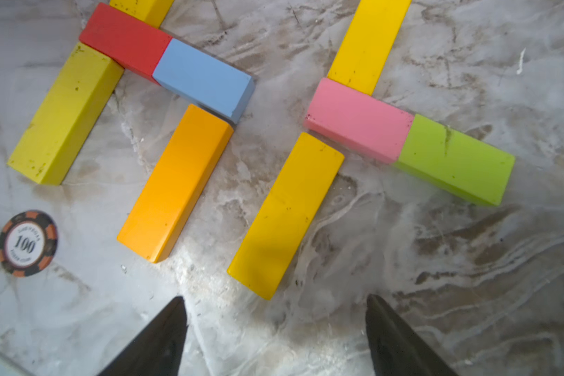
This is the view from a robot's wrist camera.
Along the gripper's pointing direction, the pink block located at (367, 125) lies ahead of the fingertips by 3.0 in.
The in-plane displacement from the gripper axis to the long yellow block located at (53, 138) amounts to 5.7 in left and 1.6 in up.
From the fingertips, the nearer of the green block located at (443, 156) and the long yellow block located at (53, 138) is the green block.
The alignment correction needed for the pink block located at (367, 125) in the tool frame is 2.1 in right and 2.0 in up.
